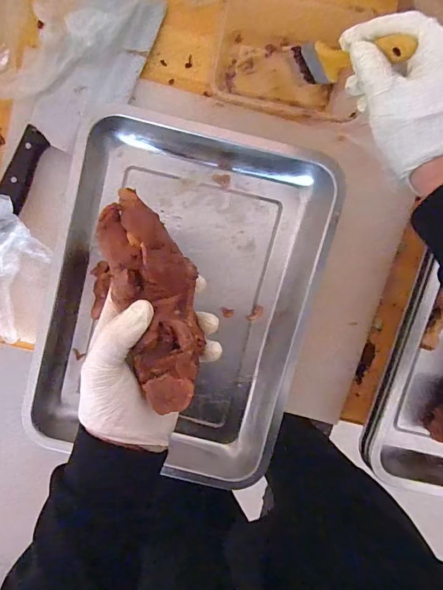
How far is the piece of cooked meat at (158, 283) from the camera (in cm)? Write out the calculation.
Edges: (123, 188), (178, 413)
Actual span ≈ 17.2 cm
Span in pixels = √((178 − 123)² + (413 − 188)²) = 232 px
Focal length ≈ 390 px
Distance from the camera = focal length × actual span / span in pixels = 390 × 17.2 / 232 = 28.9 cm
